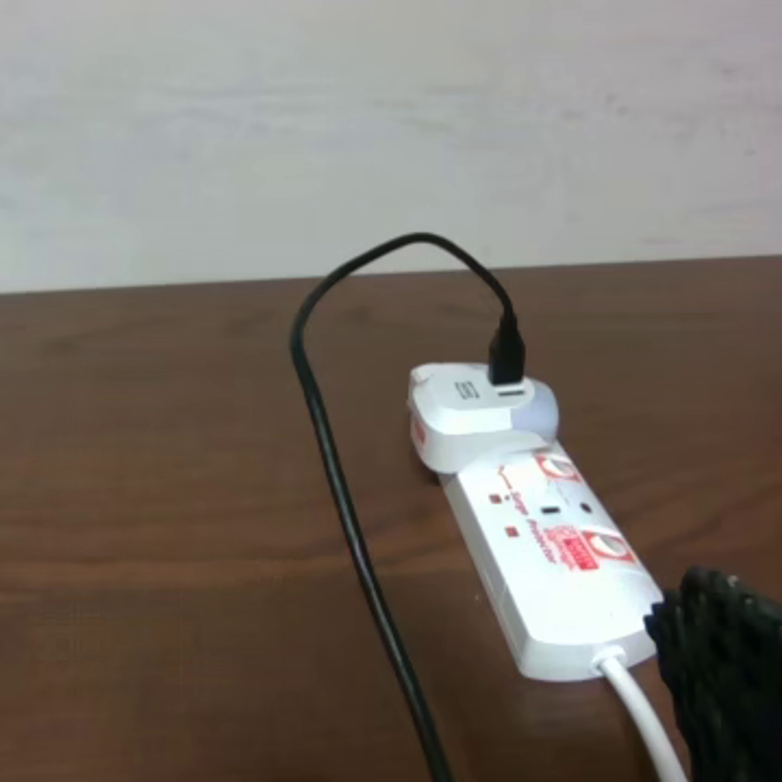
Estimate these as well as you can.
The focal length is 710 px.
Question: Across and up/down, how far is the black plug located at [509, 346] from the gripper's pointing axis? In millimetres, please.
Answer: 103 mm right / 55 mm down

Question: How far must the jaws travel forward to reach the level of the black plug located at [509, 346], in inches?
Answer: 10.0 in

